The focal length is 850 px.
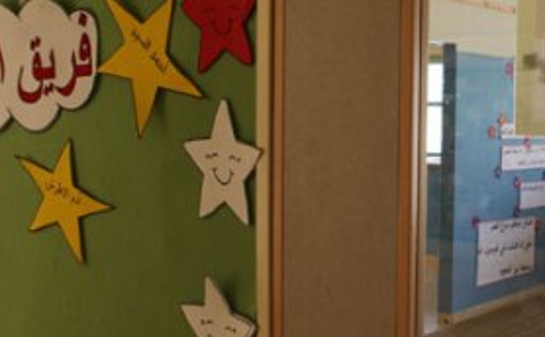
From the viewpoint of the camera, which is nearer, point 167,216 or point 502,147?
point 502,147

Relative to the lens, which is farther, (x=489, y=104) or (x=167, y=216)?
(x=167, y=216)

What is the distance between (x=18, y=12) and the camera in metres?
2.26

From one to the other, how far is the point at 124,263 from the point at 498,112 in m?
0.98

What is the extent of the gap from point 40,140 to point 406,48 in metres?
1.12

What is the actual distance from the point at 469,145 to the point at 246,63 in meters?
0.47

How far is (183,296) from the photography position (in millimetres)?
1864

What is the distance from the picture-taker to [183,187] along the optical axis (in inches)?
72.8

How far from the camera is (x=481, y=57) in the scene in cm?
139

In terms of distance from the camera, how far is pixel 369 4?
1.49 m

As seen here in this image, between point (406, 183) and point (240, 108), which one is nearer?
point (406, 183)

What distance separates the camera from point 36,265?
2.27 m

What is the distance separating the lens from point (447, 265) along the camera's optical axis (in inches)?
62.1

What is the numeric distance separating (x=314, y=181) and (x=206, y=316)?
1.37 feet

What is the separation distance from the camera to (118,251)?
2.02 meters

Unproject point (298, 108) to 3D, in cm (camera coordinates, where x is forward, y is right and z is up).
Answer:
(161, 5, 11)

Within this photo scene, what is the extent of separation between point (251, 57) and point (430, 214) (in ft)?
1.54

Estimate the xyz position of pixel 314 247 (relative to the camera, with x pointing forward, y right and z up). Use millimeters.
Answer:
(1598, 80, -149)

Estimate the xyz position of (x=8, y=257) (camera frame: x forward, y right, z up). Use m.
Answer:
(2.37, -0.69, -0.24)

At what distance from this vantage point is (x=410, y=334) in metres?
1.48

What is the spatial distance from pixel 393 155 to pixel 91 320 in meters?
0.99
